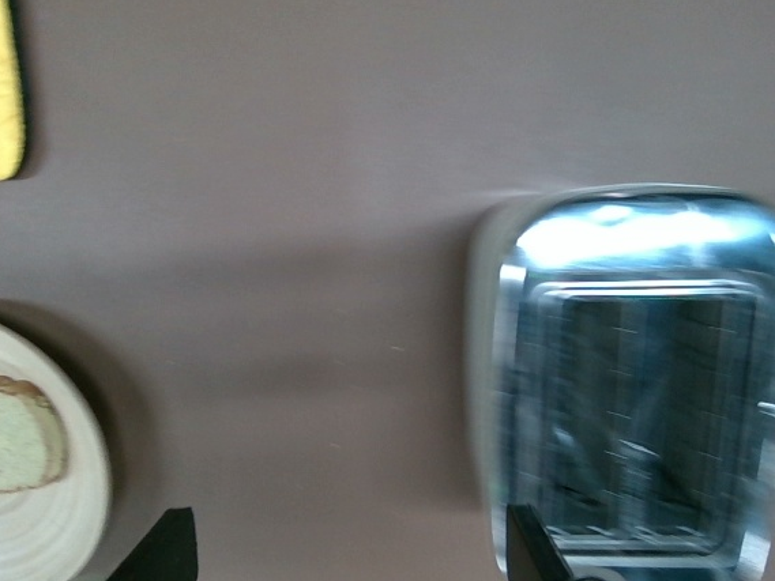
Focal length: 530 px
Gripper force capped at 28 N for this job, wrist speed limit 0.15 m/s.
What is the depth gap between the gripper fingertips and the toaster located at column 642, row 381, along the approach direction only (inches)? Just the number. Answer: 5.0
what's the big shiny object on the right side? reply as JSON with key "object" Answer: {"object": "toaster"}
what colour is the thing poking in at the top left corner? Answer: Yellow with a dark edge
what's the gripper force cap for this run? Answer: The gripper force is capped at 28 N.
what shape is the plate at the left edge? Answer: The plate is round.
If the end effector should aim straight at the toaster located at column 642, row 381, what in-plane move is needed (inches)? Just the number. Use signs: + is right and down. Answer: [6.0, -0.5]
